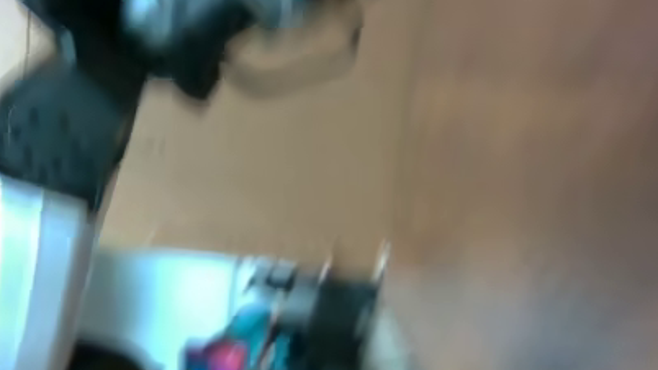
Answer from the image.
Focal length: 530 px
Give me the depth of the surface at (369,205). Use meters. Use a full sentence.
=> Measured from the camera, the surface at (369,205) is 1.005 m away.
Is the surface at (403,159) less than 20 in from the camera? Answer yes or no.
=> no
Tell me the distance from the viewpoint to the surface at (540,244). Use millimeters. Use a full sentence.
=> The surface at (540,244) appears at a camera distance of 516 mm.
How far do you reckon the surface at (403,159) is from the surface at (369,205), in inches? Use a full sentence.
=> The distance separating the surface at (403,159) and the surface at (369,205) is roughly 4.4 in.
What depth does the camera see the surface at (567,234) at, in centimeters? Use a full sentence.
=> Relative to the camera, the surface at (567,234) sits at a depth of 48.0 cm.
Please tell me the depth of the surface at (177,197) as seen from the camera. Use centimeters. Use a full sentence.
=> The surface at (177,197) appears at a camera distance of 95.7 cm.
